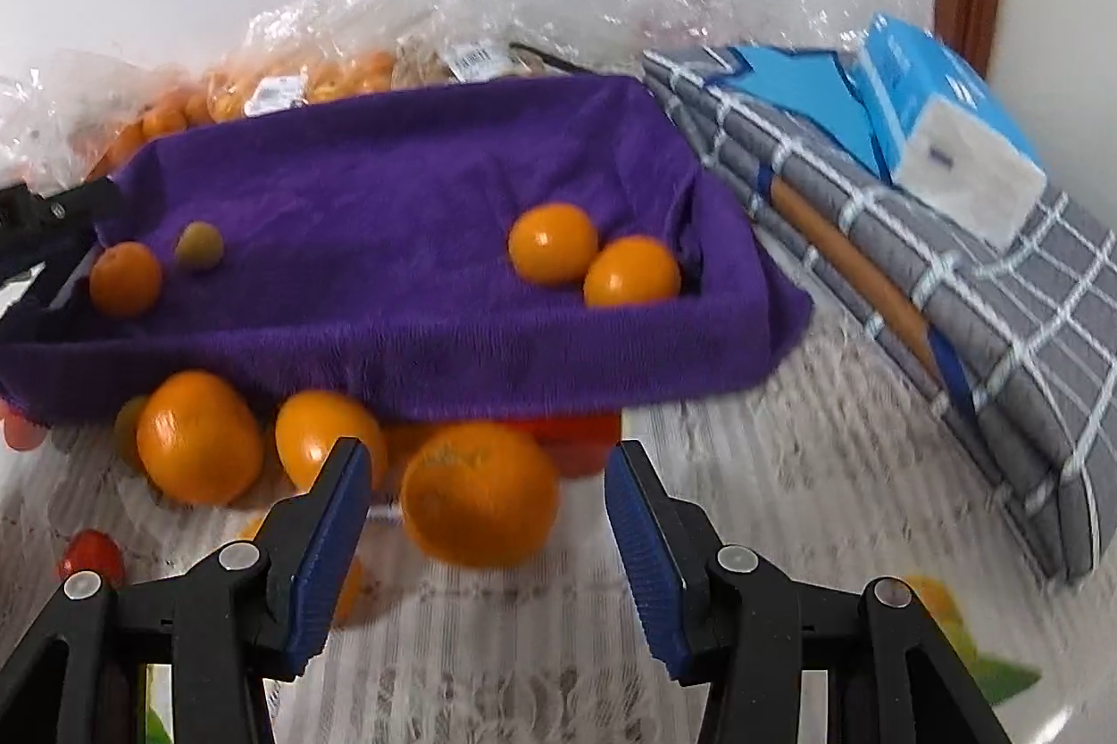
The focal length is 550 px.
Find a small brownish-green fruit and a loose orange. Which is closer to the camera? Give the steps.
Small brownish-green fruit: at (199, 244), depth: about 24.2 cm
Loose orange: at (478, 493), depth: about 13.0 cm
Comparison: 13.0 < 24.2
Answer: loose orange
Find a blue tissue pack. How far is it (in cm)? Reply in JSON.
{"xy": [941, 123], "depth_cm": 17.9}
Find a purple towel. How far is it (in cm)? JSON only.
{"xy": [387, 169], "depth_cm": 30.7}
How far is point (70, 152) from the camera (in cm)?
31.7
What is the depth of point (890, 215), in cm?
16.5
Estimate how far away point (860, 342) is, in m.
0.183
